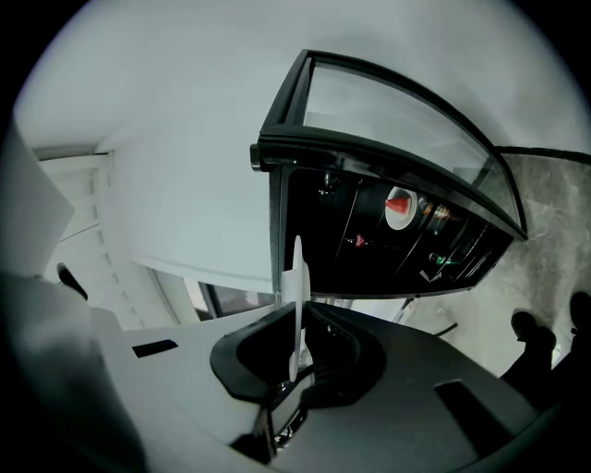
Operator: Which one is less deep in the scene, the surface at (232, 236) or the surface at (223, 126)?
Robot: the surface at (223, 126)
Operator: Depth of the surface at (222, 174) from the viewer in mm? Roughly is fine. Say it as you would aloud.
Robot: five hundred eighty-three millimetres
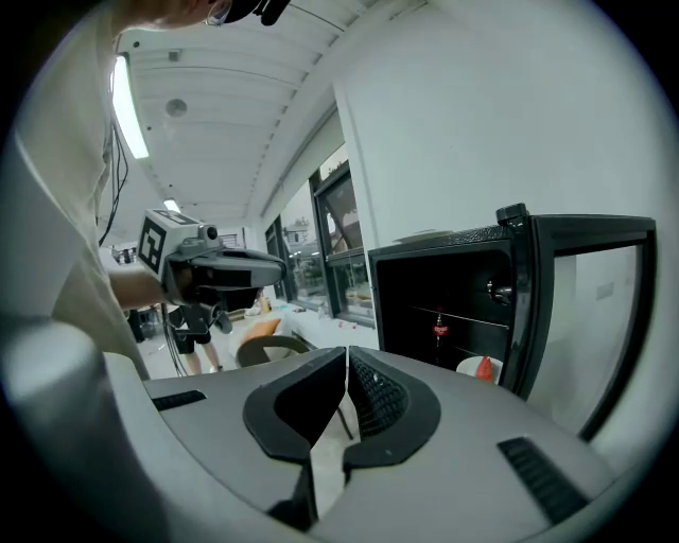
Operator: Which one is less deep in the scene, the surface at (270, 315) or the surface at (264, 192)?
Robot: the surface at (270, 315)
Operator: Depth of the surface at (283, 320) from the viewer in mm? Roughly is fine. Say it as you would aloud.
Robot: one thousand eight hundred thirty-seven millimetres
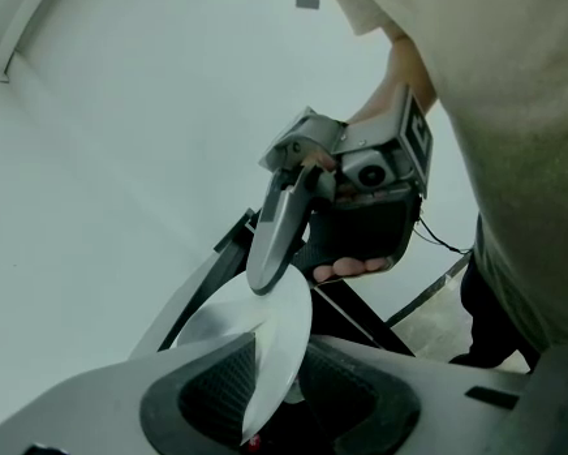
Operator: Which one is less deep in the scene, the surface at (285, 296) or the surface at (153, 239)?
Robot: the surface at (285, 296)
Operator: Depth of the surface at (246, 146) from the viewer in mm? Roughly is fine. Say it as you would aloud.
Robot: six hundred fifty millimetres
